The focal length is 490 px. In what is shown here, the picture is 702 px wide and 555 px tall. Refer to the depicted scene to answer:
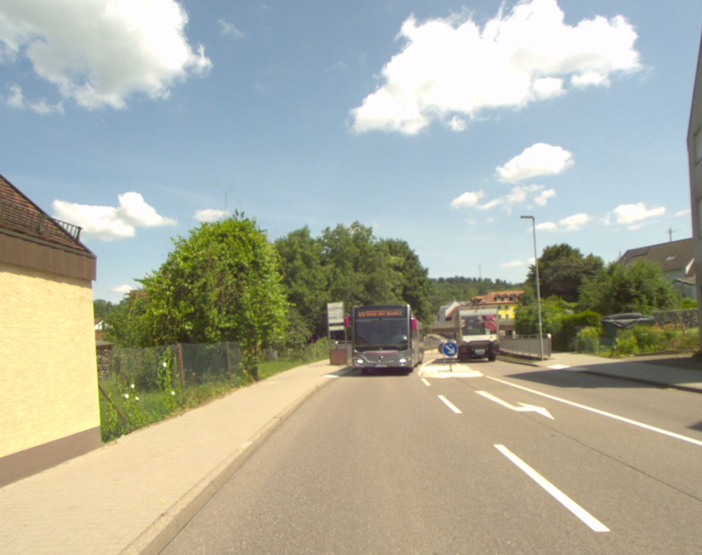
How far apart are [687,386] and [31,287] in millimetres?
14718

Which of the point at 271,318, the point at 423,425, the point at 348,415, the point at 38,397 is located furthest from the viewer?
the point at 271,318

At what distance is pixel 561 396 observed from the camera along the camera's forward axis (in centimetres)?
1249

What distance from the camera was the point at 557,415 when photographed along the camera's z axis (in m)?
9.72

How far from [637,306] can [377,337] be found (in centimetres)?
2161

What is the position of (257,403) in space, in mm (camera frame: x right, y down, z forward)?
(-2338, 3114, 11746)

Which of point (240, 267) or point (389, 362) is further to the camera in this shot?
point (389, 362)

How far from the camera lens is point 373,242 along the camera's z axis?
55.7m

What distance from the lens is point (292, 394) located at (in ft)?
44.5

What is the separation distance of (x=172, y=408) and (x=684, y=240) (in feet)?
257

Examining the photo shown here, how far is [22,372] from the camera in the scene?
517 centimetres

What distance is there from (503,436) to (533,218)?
832 inches

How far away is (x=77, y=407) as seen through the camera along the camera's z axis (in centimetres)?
602

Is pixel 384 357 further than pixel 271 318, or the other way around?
pixel 384 357

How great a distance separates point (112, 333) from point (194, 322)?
3887 cm

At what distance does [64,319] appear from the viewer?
602 centimetres

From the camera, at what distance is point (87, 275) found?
647cm

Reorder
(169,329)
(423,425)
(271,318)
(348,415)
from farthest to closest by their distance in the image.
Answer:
(271,318)
(169,329)
(348,415)
(423,425)

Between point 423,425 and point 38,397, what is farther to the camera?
point 423,425

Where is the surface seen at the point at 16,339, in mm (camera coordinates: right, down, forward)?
(-3576, 667, 5143)

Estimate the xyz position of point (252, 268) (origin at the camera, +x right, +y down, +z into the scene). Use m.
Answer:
(-3.32, -0.22, 16.60)

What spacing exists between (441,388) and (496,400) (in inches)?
140

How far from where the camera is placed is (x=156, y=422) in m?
8.93
